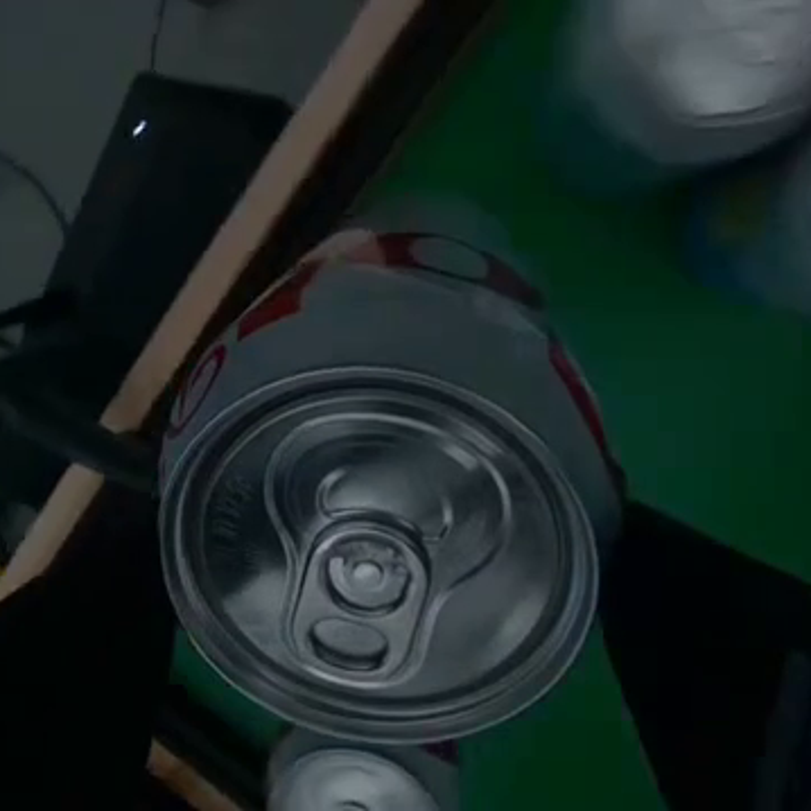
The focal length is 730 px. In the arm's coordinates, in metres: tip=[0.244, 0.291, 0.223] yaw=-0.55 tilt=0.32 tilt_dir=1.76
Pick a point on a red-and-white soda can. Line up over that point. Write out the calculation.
Red-and-white soda can: at (376, 552)
Where the gripper would land: (369, 540)
Offset right in the picture ≈ 0.002 m
Offset up in the picture ≈ 0.002 m
Picture right, in the arm's axes = (cos(yaw), sin(yaw)) = (cos(-0.55), sin(-0.55)) = (0.853, -0.523)
Picture up, in the arm's axes = (-sin(yaw), cos(yaw)) = (0.523, 0.853)
Move = offset right × picture right + offset up × picture up = 0.002 × (0.853, -0.523) + 0.002 × (0.523, 0.853) = (0.003, 0.001) m
New position = tip + move = (0.244, 0.291) + (0.003, 0.001) = (0.247, 0.292) m
Length of the move = √(0.003² + 0.001²) = 0.003 m
Already lined up (within 0.02 m)? 0.003 < 0.02, so yes
